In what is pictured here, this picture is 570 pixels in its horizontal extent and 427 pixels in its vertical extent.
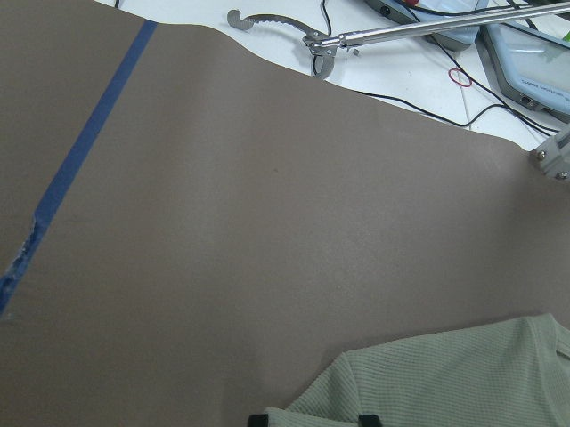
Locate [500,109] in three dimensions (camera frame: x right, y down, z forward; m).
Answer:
(0.334, -0.165, 0.644)

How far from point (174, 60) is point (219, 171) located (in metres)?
0.11

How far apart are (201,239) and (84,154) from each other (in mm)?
89

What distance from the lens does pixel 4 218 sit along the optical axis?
214mm

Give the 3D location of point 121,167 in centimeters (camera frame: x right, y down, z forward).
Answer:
(-10.0, -2.9, 25.2)

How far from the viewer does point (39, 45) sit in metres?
0.28

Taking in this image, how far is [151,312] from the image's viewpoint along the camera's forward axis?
21.2 centimetres

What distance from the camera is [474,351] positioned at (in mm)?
258

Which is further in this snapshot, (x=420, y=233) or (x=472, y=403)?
(x=420, y=233)

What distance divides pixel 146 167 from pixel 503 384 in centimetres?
25.6

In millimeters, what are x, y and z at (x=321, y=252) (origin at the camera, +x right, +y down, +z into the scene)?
(23, 23, 264)

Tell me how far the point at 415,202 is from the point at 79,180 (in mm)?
231

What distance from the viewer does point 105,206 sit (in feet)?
0.77

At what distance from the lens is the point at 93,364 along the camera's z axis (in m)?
0.19

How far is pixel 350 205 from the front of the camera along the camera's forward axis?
294 millimetres

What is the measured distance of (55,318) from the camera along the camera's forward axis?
0.20 meters

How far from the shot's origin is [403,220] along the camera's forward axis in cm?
30.2

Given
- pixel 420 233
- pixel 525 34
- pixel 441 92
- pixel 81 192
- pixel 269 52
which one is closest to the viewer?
pixel 81 192

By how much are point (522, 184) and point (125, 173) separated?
33.1cm

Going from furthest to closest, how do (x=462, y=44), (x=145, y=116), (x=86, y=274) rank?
(x=462, y=44) > (x=145, y=116) > (x=86, y=274)

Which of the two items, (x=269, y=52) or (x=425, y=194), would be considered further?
(x=269, y=52)

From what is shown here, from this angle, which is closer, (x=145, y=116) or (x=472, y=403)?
(x=472, y=403)

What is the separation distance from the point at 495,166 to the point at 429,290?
6.49 inches
